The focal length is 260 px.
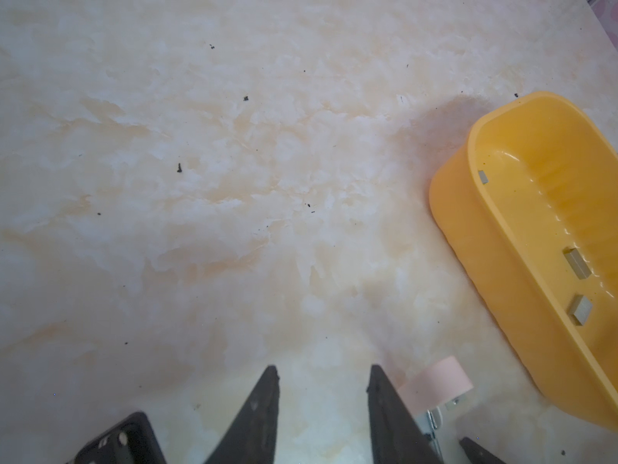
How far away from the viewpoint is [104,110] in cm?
20.0

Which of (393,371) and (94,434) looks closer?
(94,434)

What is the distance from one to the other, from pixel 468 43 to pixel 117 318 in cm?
45.4

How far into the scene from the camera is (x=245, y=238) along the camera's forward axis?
194 millimetres

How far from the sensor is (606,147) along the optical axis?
0.214 meters

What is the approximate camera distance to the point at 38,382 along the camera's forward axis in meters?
0.149

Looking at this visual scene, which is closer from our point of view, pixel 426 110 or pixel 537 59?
pixel 426 110

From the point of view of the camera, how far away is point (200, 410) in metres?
0.159

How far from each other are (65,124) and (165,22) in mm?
119

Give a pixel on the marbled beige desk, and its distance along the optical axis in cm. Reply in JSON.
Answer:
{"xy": [162, 201], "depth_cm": 19.0}

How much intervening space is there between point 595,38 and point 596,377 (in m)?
0.555

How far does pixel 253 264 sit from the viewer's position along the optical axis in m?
0.190

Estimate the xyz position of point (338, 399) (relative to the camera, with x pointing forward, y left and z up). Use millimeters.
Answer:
(175, -20, -106)

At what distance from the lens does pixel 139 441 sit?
144mm

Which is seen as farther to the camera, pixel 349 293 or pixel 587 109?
pixel 587 109

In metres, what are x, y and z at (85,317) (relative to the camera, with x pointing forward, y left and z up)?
(0.161, 0.132, -0.047)

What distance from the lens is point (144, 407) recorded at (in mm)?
154

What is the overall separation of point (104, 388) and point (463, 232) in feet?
0.843
